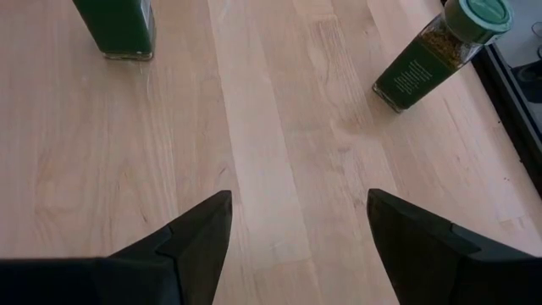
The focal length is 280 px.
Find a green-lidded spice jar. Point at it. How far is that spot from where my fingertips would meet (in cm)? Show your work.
Where the fingertips would meet: pixel (298, 201), depth ≈ 10.9 cm
Green-lidded spice jar: pixel (472, 21), depth ≈ 18.1 cm
Forward = object depth − fingertip depth = 18.1 − 10.9 = 7.2 cm
Right of the fingertips ≈ 12.3 cm
Down from the fingertips ≈ -10.7 cm
Straight-line distance = √(forward² + right² + down²) = √(7.2² + 12.3² + (-10.7)²) = 17.8 cm
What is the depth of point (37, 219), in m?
0.184
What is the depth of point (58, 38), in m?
0.233
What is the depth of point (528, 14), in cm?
188.5
